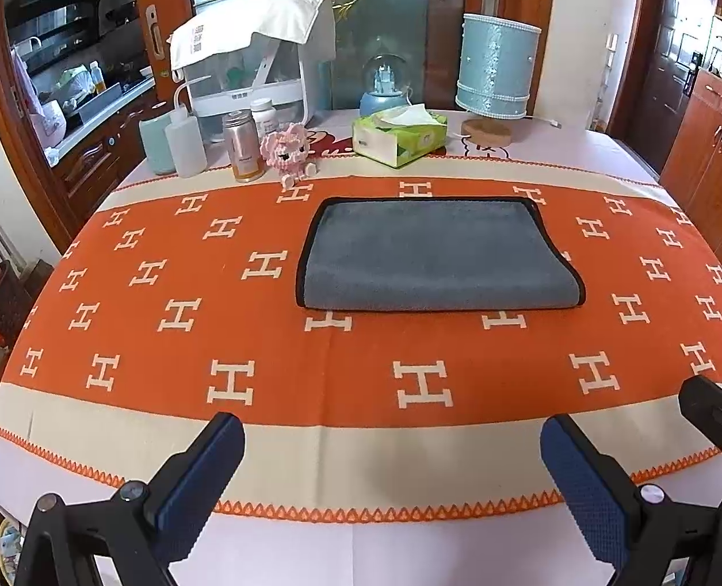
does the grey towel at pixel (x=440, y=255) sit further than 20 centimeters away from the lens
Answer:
yep
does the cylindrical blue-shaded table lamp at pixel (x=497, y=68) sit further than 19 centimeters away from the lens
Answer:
yep
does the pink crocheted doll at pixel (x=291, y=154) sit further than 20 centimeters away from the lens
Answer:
yep
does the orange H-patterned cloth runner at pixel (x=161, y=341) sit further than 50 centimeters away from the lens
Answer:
nope
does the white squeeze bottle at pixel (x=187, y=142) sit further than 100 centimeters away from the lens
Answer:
nope
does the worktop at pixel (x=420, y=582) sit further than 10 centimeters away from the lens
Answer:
yep
